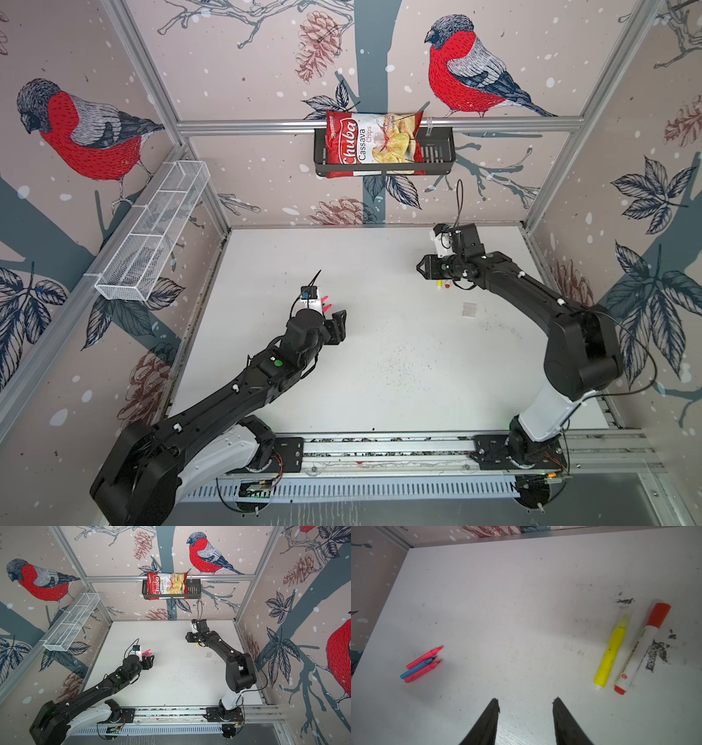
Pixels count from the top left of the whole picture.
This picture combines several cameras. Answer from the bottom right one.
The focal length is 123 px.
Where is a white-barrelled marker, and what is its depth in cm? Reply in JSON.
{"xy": [637, 649], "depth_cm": 18.6}
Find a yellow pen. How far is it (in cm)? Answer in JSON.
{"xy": [612, 653], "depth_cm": 19.5}
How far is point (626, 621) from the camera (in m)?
0.209
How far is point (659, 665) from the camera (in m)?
0.184
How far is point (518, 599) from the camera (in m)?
0.288
